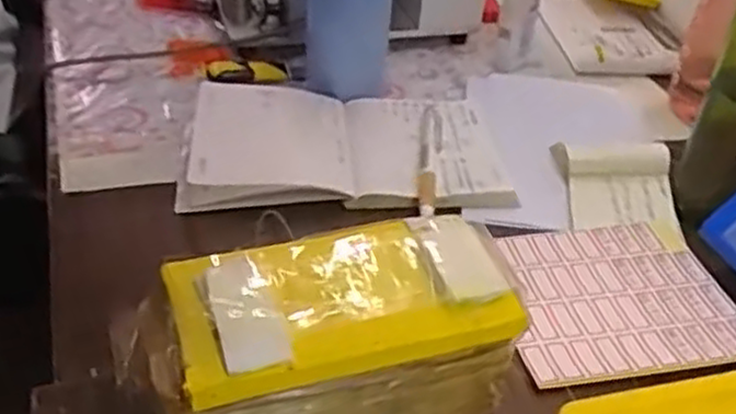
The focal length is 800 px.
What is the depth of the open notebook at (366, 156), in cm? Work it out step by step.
Opposite edges: (184, 154), (497, 150)
Actual span: about 23.7 cm
Span in the image = sqrt((497 - 184)^2 + (154 - 150)^2) = 313 px
Depth = focal length * actual span / span in the image = 800 * 23.7 / 313 = 60.6 cm
